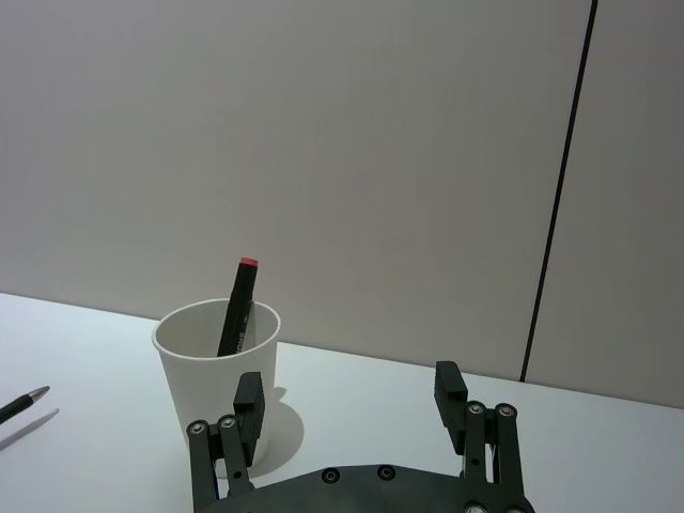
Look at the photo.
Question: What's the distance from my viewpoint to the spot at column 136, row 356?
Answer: 45.8 centimetres

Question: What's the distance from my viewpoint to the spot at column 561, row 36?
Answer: 31.4 centimetres

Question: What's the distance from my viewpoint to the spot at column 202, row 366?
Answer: 26.1 centimetres

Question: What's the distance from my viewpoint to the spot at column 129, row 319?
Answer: 52.9 centimetres

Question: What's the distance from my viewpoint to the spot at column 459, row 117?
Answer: 35.5 centimetres

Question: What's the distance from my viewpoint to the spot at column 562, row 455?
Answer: 34.4 centimetres

